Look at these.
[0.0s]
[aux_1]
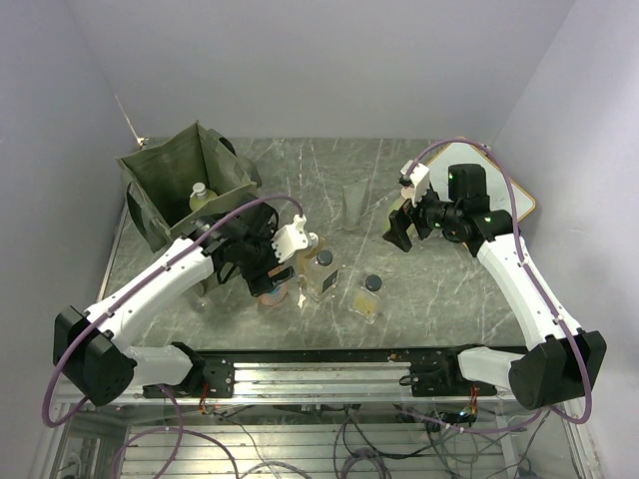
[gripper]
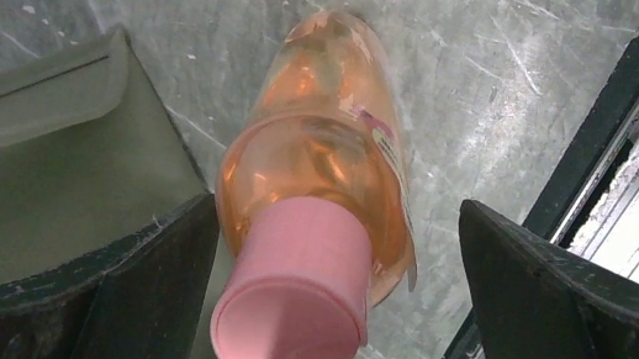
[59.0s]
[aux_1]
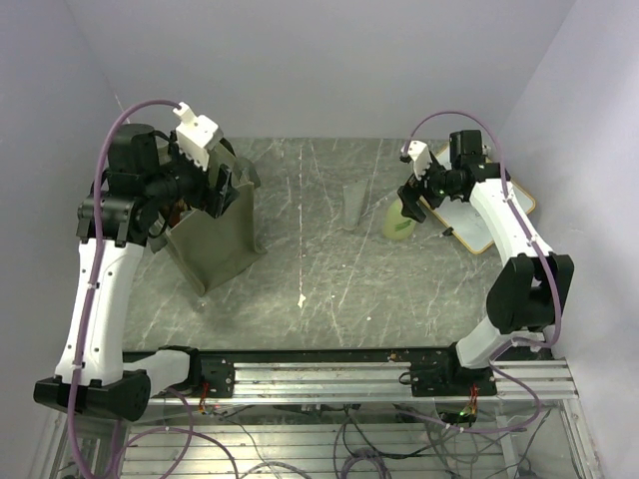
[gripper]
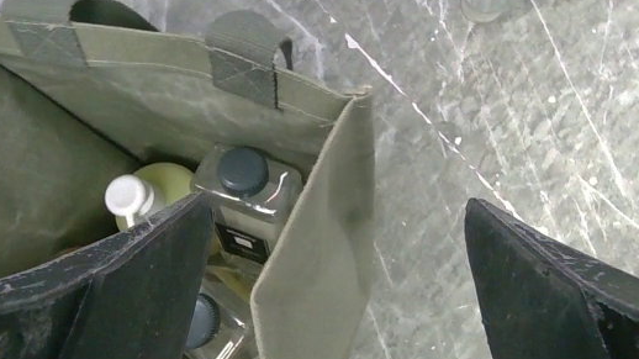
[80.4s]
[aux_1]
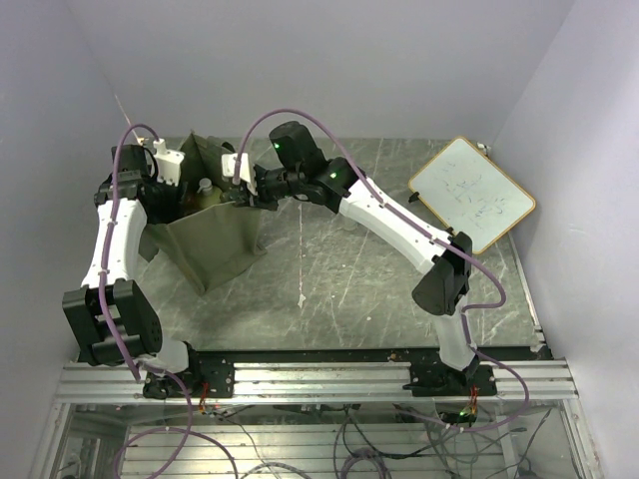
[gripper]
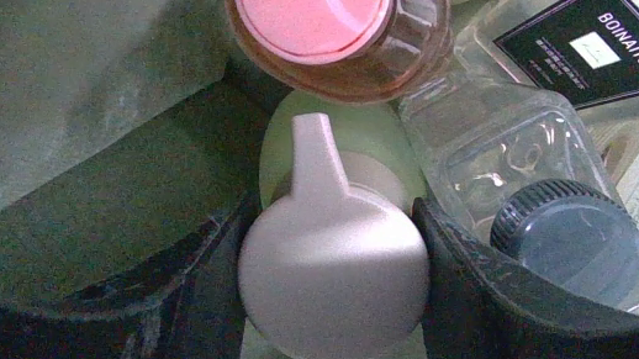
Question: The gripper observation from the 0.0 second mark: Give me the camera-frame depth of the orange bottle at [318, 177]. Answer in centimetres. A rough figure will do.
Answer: I'd estimate 12 cm.

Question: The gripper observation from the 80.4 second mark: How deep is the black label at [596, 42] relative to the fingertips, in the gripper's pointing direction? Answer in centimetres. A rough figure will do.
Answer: Close to 7 cm.

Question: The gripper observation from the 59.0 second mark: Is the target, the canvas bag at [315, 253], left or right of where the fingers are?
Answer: left

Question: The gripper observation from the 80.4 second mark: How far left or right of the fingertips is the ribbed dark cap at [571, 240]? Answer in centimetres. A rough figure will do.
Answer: Around 5 cm to the right.

